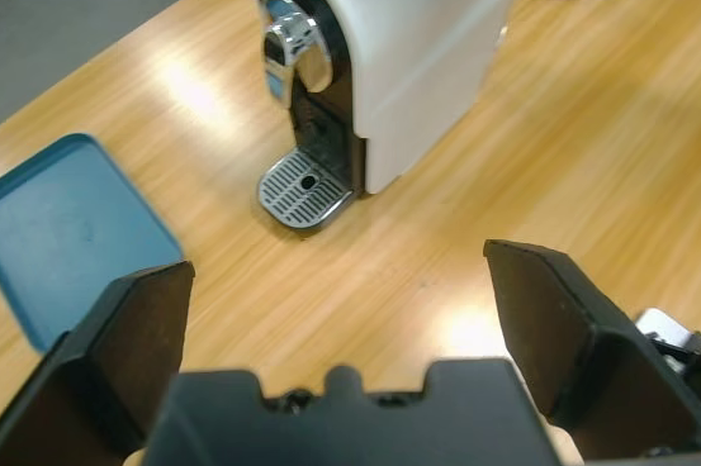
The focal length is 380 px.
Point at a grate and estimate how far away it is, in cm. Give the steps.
Position in the image: (298, 191)
Edges: (280, 221), (322, 167)
Apparent size = √((322 - 280)² + (221 - 167)²) = 68 px
Real size ≈ 7.5 cm
Distance = focal length · real size / apparent size = 380 · 7.5 / 68 = 41.9 cm
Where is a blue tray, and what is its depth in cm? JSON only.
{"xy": [61, 226], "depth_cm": 41.2}
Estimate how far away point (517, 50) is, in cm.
47.2
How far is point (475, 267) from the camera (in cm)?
38.0
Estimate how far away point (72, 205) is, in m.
0.419
